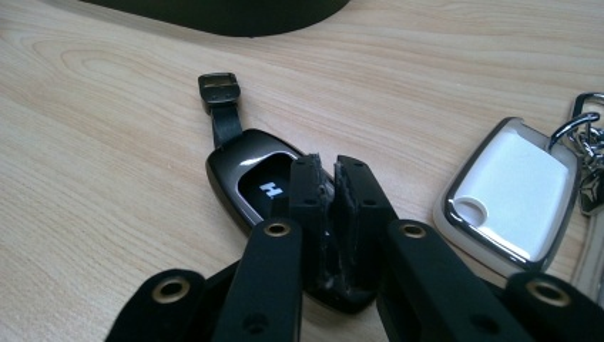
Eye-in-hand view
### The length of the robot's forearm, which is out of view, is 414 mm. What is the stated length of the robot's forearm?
414 mm

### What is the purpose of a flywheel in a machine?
A flywheel stores rotational energy and helps to keep the machine's speed steady.

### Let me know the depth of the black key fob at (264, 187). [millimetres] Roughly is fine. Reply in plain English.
The black key fob at (264, 187) lies at roughly 128 millimeters from the camera.

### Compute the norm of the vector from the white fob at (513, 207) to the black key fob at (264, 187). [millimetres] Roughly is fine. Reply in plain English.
The white fob at (513, 207) and the black key fob at (264, 187) are 97 millimeters apart.

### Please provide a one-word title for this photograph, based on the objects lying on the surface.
Keys

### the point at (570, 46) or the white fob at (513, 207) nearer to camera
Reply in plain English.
In this photo, of the point at (570, 46) and the white fob at (513, 207), the one closer to the camera is the white fob at (513, 207).

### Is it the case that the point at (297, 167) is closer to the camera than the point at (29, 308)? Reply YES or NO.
YES

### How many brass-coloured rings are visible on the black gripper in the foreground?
Four rings

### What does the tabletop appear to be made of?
Wood or wood-effect laminate

